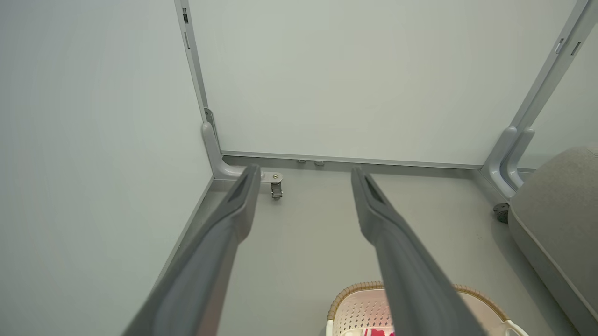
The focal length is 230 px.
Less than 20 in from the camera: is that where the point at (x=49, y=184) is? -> yes
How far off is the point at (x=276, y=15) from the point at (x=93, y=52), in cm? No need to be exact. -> 44 cm or so.
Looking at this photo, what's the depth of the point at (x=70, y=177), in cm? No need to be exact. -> 26 cm, roughly.
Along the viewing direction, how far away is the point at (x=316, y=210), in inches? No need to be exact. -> That's 29 in.
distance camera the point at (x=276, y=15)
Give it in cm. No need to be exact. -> 57 cm from the camera.
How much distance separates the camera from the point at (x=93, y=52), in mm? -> Roughly 285 mm.
